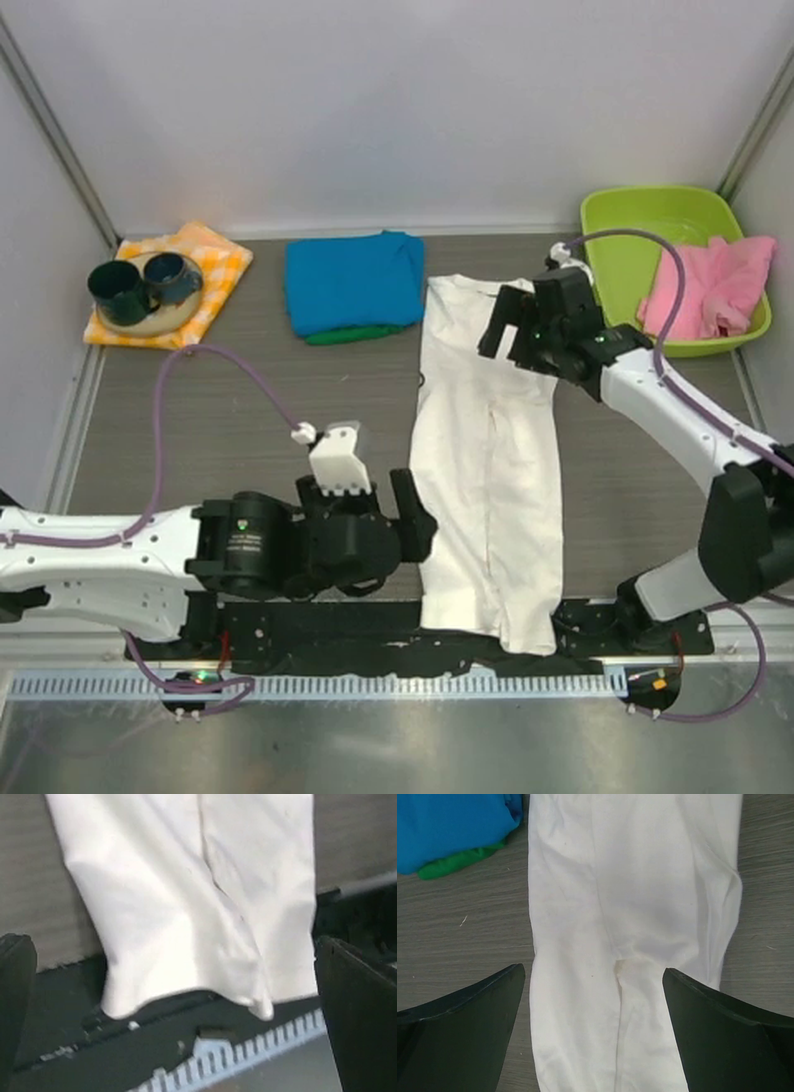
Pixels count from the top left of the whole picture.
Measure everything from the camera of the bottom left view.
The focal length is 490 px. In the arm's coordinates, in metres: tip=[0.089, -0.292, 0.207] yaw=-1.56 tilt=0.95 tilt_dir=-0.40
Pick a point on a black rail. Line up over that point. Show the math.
Black rail: at (159, 1028)
Going straight down, the gripper lands at: (29, 910)
Offset right in the picture ≈ 0.093 m
Offset up in the picture ≈ -0.091 m
Picture right, in the arm's axes = (cos(yaw), sin(yaw)) = (cos(-1.56), sin(-1.56)) = (0.011, -1.000)
Picture up, in the arm's axes = (-sin(yaw), cos(yaw)) = (1.000, 0.011)
Move = offset right × picture right + offset up × picture up = 0.093 × (0.011, -1.000) + (-0.091) × (1.000, 0.011) = (-0.090, -0.094) m
Target = tip + move = (0.089, -0.292) + (-0.090, -0.094) = (-0.001, -0.386) m
Distance to move = √((-0.090)² + (-0.094)²) = 0.130 m
Lined up before the move (within 0.02 m)? 0.130 ≥ 0.02, so no
